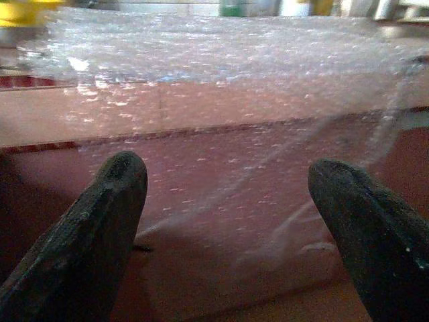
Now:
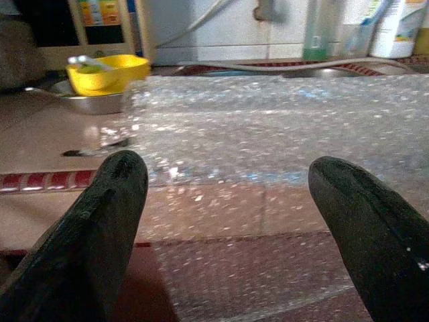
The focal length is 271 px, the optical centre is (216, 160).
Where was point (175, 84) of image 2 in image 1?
[86, 15]
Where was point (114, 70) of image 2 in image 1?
[27, 3]
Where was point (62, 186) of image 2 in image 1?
out of view
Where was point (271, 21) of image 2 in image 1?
out of view
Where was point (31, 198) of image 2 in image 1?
out of view
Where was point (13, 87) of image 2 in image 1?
out of view
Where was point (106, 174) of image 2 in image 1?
on the gripper
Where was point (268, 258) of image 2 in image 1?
[178, 153]
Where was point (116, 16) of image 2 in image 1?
out of view
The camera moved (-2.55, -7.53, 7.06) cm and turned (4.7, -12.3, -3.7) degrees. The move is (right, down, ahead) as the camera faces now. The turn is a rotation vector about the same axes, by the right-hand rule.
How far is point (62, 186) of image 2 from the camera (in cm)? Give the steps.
Match in image 1: out of view, so can't triangulate
Depth by eye ≈ 23.2 cm
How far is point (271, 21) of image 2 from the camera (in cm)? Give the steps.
Match in image 1: out of view, so can't triangulate
Depth by eye ≈ 69.3 cm
